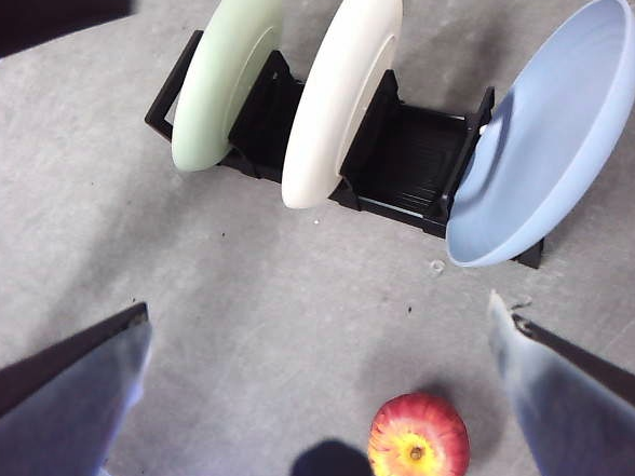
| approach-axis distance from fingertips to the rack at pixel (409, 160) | 33.8 cm |
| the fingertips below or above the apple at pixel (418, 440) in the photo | above |
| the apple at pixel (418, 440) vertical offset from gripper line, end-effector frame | down 18.3 cm |
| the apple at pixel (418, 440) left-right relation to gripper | right |
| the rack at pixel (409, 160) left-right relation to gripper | right |
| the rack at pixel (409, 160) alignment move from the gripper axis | right 8.2 cm, down 4.0 cm |
